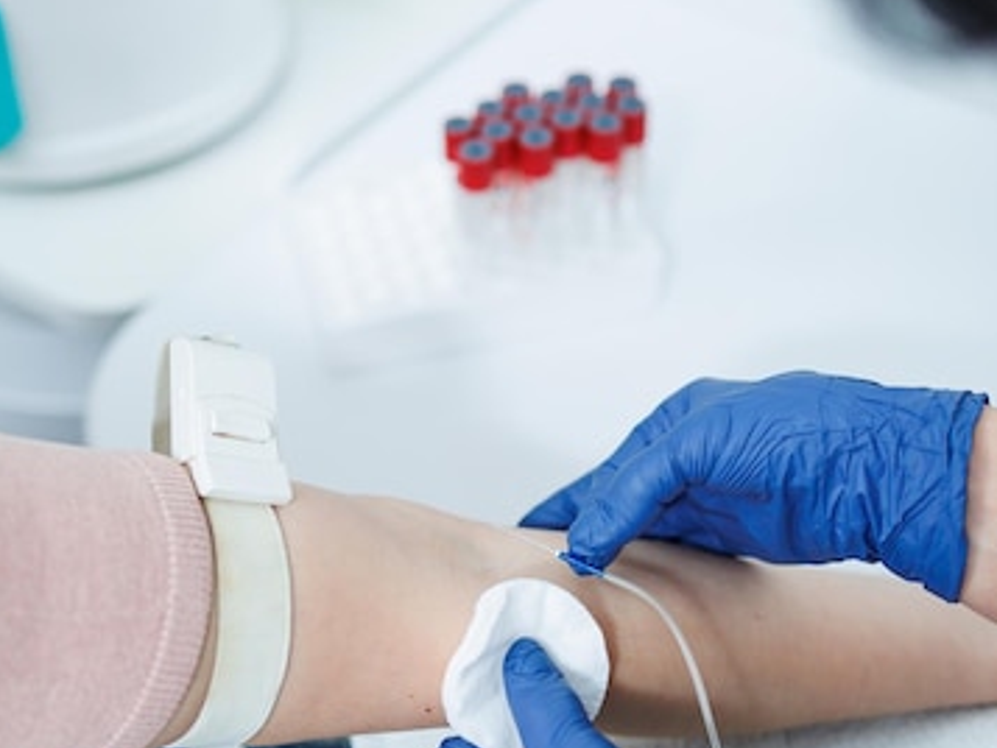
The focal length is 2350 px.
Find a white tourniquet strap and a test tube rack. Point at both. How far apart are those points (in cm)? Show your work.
White tourniquet strap: at (244, 562), depth: about 91.7 cm
Test tube rack: at (487, 227), depth: about 116.5 cm
Gap in the image plane: about 18.2 cm
Depth gap = 116.5 - 91.7 = 24.8 cm
Straight-line distance = sqrt(gap in the image plane^2 + depth gap^2) = sqrt(18.2^2 + 24.8^2) = 30.8 cm
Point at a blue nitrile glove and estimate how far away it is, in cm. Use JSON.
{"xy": [788, 478], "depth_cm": 97.2}
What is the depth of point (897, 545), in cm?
97.9
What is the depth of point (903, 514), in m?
0.970
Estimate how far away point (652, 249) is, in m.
1.166
